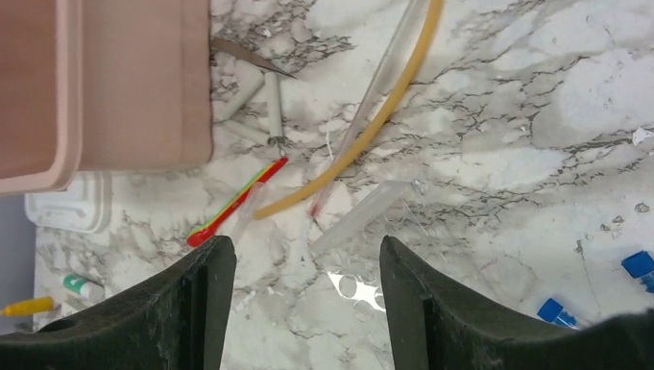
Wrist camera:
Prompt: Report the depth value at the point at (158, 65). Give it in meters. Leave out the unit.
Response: 0.340

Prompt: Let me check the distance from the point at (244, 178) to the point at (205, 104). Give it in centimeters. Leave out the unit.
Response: 8.1

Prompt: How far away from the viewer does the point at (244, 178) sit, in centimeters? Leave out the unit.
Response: 37.5

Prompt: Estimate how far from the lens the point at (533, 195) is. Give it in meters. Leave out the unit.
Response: 0.244

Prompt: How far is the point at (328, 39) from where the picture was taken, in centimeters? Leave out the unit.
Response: 32.7

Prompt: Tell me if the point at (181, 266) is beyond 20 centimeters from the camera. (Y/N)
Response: N

